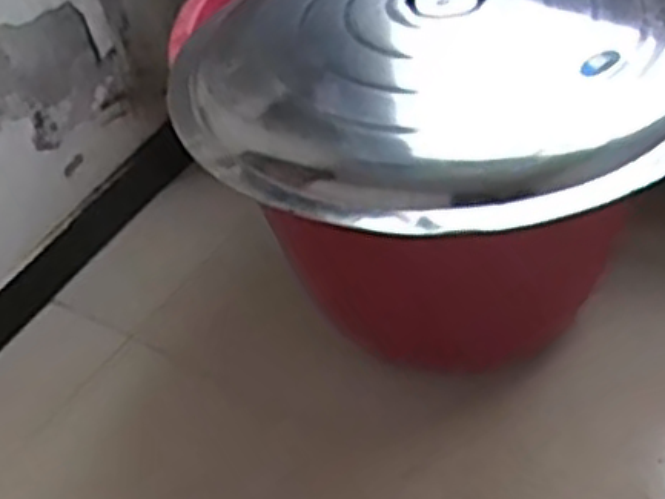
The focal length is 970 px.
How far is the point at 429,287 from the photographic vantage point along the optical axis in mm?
1643

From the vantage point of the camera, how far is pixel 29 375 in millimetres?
1819

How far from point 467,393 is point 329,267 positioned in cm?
30.8

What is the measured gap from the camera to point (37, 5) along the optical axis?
166.2 cm

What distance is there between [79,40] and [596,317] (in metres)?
1.04

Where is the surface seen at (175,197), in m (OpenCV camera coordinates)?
(-0.286, -0.096, 1.816)

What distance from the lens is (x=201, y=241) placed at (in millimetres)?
1797

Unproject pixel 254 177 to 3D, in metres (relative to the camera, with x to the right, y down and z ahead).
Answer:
(-0.090, -0.084, 1.141)

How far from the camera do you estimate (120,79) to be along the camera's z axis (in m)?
1.87

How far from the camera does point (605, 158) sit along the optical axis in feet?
3.72

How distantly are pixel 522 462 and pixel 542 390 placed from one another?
0.519 feet

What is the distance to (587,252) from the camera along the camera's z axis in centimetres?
172.8

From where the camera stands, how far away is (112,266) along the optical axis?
72.98 inches

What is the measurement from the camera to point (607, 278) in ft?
5.66

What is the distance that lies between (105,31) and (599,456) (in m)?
1.14

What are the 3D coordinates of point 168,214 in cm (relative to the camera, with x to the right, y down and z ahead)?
(-30.2, -6.5, 182.7)
